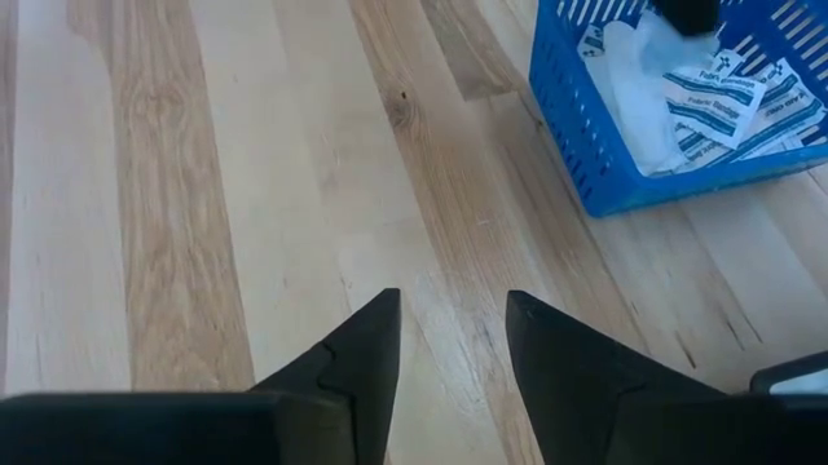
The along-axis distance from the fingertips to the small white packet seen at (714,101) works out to 11.2 cm.
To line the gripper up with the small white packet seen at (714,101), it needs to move 13.1 cm to the right.
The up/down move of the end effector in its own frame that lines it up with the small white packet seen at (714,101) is 4.6 cm up.
